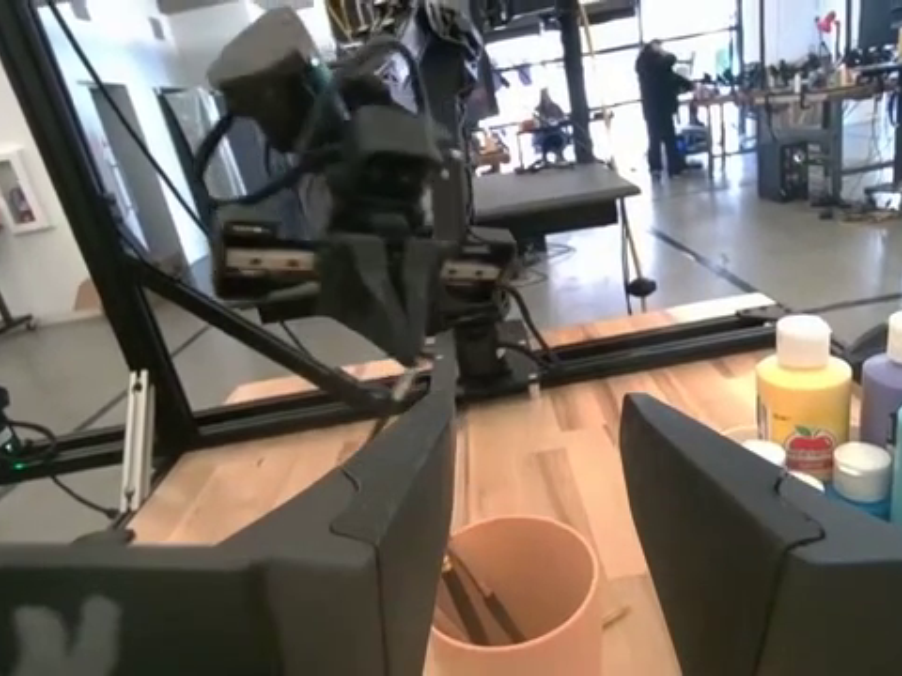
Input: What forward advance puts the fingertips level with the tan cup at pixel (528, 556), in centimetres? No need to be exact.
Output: 14 cm
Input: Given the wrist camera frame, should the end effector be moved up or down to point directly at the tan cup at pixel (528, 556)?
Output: down
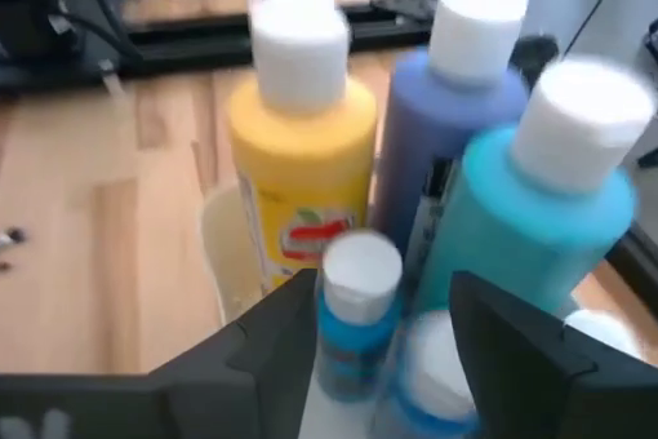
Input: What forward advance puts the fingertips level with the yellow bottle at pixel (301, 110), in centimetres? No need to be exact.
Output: 4 cm
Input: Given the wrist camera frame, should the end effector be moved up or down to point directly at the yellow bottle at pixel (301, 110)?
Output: up
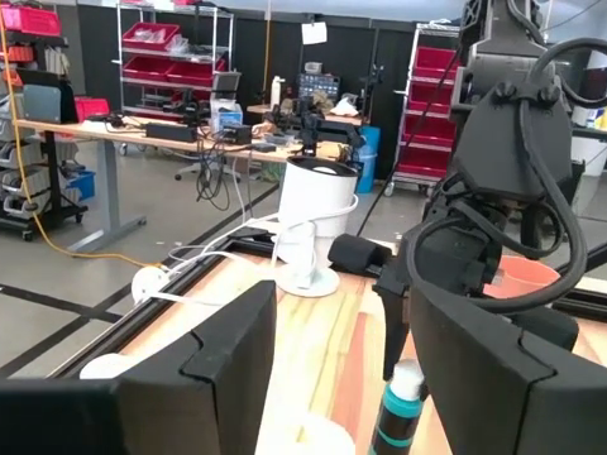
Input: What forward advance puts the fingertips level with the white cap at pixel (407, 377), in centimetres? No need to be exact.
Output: 12 cm
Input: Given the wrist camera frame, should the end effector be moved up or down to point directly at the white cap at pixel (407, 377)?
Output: down
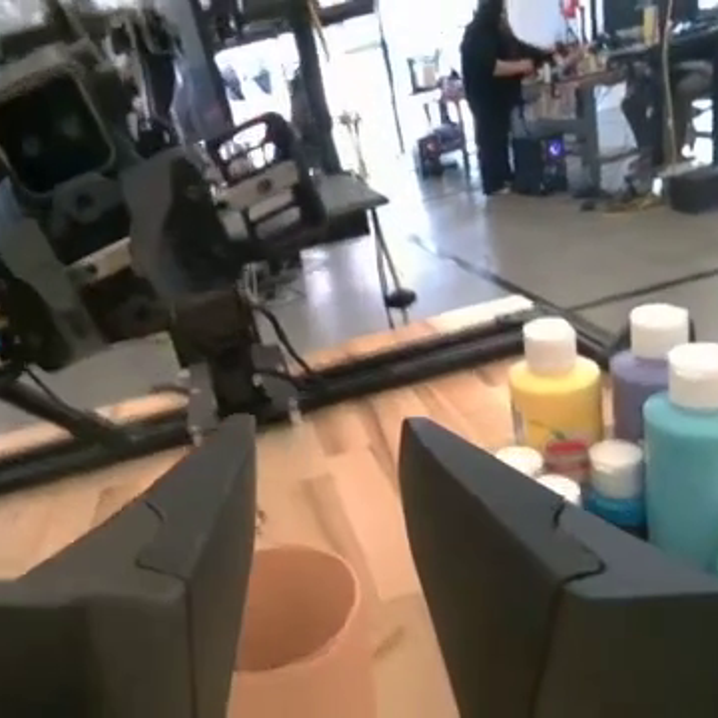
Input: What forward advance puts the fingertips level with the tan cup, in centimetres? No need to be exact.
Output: 9 cm
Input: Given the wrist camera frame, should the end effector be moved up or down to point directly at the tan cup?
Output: down
